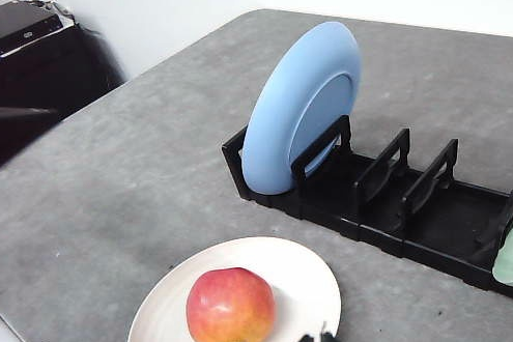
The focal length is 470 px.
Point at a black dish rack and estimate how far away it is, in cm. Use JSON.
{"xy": [429, 218], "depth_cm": 49.9}
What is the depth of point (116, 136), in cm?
76.9
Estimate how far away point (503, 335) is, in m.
0.399
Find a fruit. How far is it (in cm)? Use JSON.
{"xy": [229, 301], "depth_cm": 39.0}
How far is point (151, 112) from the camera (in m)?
0.806
